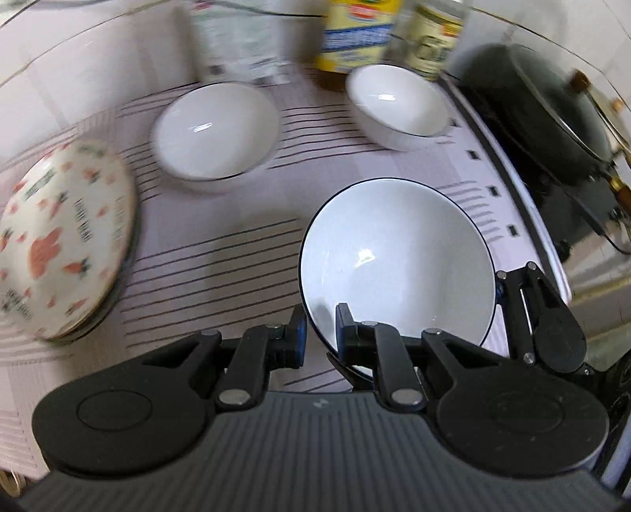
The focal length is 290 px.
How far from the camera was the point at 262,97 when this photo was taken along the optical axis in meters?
0.25

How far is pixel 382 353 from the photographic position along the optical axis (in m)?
0.08

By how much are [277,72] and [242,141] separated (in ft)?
0.35

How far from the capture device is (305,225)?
10.60 inches

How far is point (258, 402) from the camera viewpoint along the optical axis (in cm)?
6.1

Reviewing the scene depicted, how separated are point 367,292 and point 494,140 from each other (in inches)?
13.54

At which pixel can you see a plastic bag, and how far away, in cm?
[237,39], 24.1 cm

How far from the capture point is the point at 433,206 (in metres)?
0.18

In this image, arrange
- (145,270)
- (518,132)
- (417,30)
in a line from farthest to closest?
(518,132), (417,30), (145,270)

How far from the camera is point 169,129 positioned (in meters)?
0.23

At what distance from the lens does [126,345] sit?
0.21 m

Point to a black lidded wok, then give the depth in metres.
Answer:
(544, 106), 0.274 metres

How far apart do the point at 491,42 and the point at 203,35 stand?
474 mm

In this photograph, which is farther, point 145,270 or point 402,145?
point 402,145

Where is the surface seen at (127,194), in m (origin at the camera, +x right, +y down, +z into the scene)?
(-0.163, -0.048, 0.210)

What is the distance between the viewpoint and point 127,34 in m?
0.21

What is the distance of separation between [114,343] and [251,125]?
243 millimetres

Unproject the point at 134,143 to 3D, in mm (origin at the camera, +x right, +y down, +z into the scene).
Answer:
(-210, -123, 273)

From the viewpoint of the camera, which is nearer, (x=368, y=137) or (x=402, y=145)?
(x=402, y=145)
